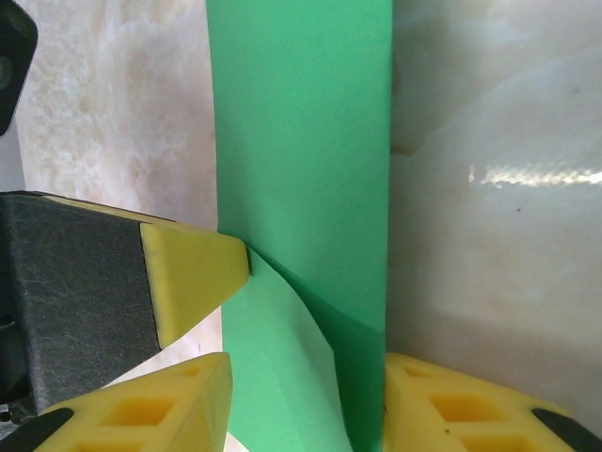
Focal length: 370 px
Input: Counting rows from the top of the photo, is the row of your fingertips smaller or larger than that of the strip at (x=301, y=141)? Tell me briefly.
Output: The row number is larger for the fingertips.
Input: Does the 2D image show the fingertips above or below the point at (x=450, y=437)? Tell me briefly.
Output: The fingertips appear above the point at (x=450, y=437) in the 2D image.
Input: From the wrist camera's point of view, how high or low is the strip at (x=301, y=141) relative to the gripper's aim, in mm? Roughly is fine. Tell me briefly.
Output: Target offset 50 millimetres up.
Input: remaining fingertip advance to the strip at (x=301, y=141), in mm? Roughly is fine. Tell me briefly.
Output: 32 millimetres from the fingertips.
